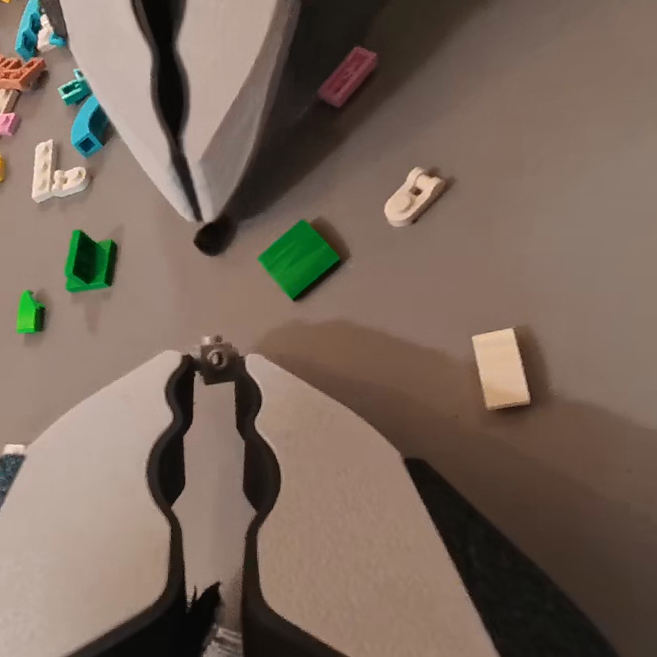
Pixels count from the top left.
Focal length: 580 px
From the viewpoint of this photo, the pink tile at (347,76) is 17.6 cm away.
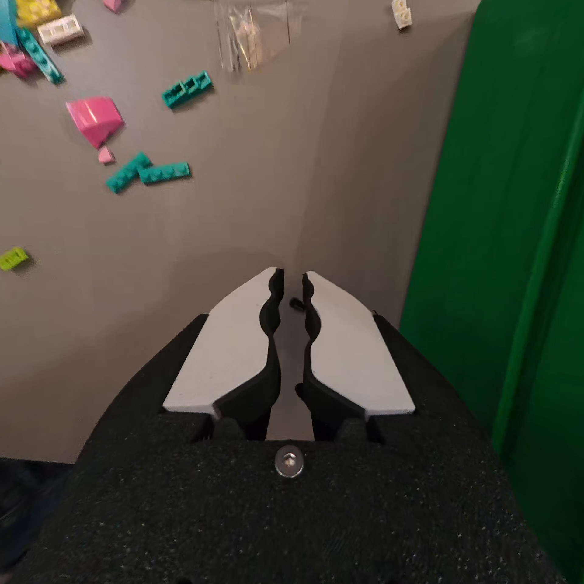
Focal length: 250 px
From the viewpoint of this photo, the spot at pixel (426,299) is 14.5 cm away.
